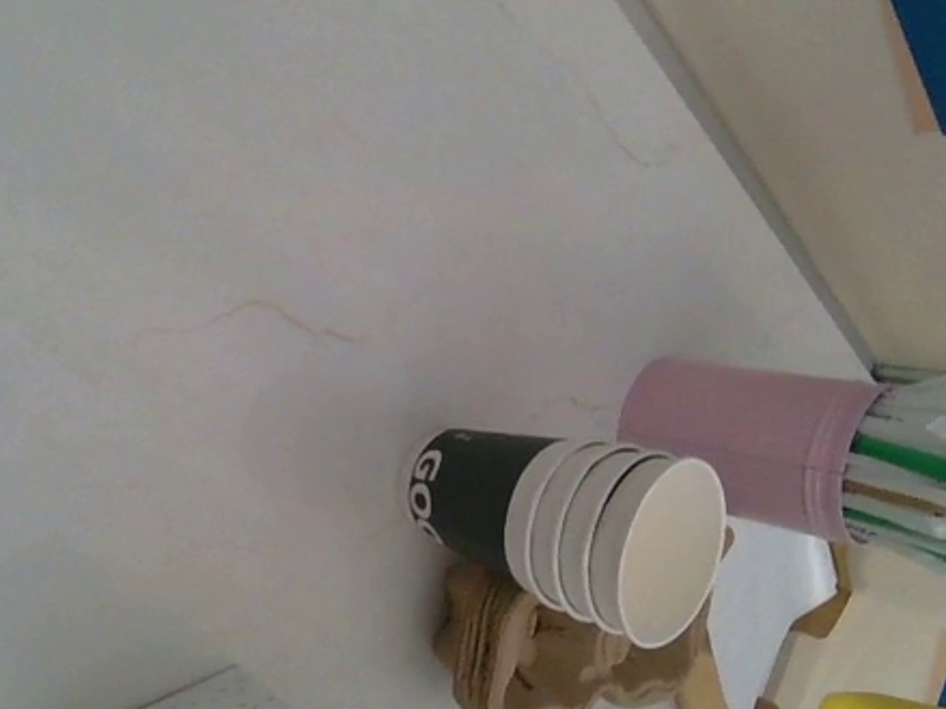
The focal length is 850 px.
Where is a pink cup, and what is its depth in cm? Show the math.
Location: (776, 434)
Opposite edges: (624, 411), (842, 460)
Size in the image = √((842 - 624)² + (460 - 411)²) = 223 px
True size ≈ 14.9 cm
Depth = focal length · true size / size in the image = 850 · 14.9 / 223 = 56.8 cm
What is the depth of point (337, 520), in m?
0.461
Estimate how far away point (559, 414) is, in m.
0.565
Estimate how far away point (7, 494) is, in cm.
35.0
